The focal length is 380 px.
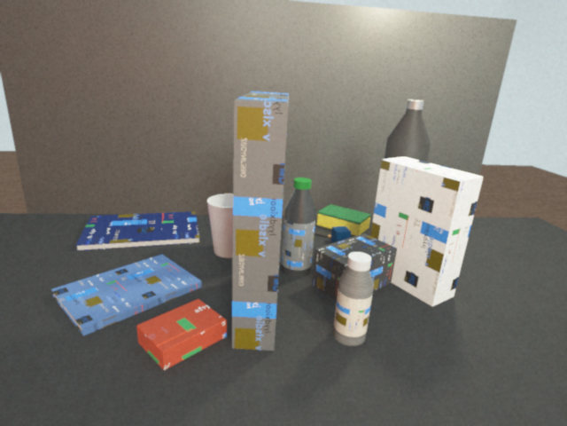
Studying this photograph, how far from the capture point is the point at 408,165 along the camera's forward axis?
24.75 inches

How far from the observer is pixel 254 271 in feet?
1.52

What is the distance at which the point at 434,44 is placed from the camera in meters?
1.19

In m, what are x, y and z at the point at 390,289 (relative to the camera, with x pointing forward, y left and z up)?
(0.668, -0.189, -0.136)

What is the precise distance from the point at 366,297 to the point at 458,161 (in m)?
1.02

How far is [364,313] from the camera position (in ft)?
1.67

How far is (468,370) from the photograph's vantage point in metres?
0.49

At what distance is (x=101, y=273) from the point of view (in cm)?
64.3

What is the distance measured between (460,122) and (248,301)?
1116 mm

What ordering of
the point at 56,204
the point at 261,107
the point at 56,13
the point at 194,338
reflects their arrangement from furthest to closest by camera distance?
the point at 56,204
the point at 56,13
the point at 194,338
the point at 261,107

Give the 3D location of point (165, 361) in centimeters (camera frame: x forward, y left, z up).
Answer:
(45.9, 14.4, -18.0)

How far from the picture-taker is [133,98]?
113.5 cm

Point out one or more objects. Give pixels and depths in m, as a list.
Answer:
- box (257, 216): 0.438 m
- sponge (344, 218): 0.888 m
- bottle (353, 301): 0.499 m

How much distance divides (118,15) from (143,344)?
0.96 m

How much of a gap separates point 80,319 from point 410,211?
52.9cm

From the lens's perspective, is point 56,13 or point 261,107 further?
point 56,13

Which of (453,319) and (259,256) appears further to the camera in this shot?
(453,319)

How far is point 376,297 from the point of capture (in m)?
0.64
